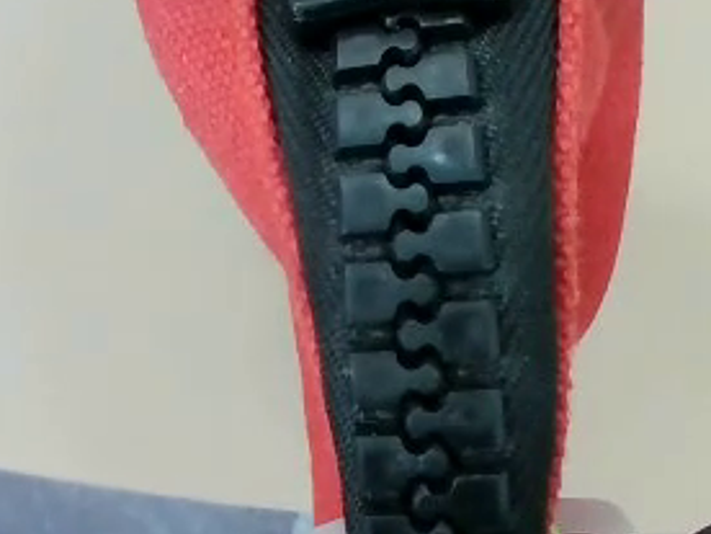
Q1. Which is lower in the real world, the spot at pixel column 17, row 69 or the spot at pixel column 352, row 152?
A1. The spot at pixel column 17, row 69 is lower.

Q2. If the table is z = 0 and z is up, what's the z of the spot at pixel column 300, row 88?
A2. Its height is 0.317 metres.

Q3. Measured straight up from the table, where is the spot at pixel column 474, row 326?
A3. Its height is 0.330 metres.

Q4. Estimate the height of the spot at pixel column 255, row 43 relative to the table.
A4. Its height is 0.311 metres.

